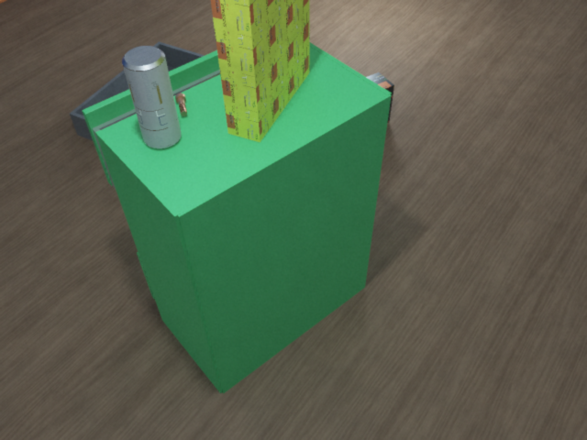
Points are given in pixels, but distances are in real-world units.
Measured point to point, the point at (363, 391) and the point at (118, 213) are 73.2 cm apart.
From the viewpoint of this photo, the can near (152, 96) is 72.5 cm away.
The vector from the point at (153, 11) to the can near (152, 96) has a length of 148.8 cm.
